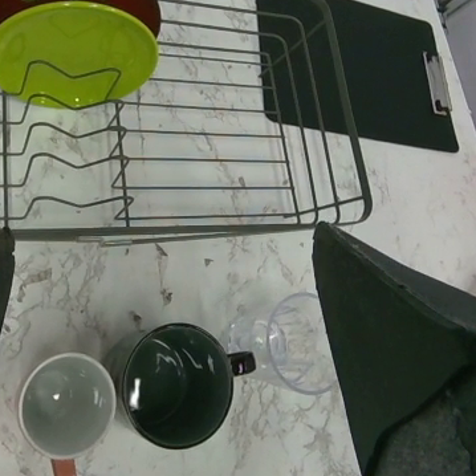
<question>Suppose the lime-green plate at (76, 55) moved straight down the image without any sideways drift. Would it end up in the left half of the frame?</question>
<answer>yes</answer>
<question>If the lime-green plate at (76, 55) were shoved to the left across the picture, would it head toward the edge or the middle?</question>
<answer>the edge</answer>
